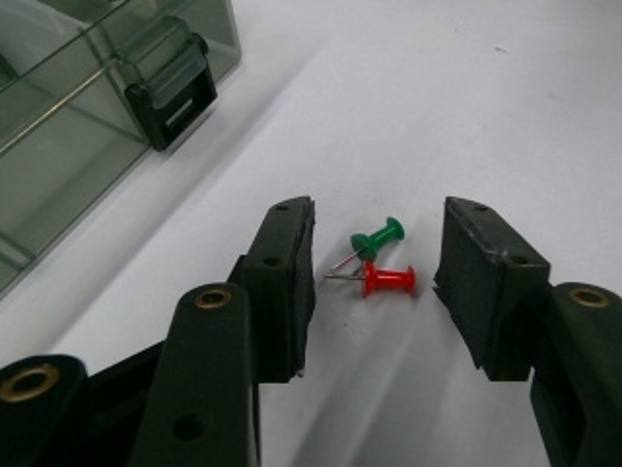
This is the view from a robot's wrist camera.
Of the red pin @ x=387, y=283 and the surface at x=282, y=53, nearest the camera position is the red pin @ x=387, y=283.
Of the green pin @ x=381, y=234 and the surface at x=325, y=92, the one farther from the camera is the surface at x=325, y=92.
By my estimate, the surface at x=387, y=283 is 107 millimetres from the camera.
The z-distance from the camera to the surface at x=251, y=115 is 144 millimetres.
When the surface at x=448, y=300 and the surface at x=613, y=71 are compared by camera distance, the farther is the surface at x=613, y=71.
Going straight from the red pin @ x=387, y=283 to the green pin @ x=381, y=234 covers 14 millimetres.
Along the camera's viewing axis, the surface at x=245, y=146 is 137 millimetres out.
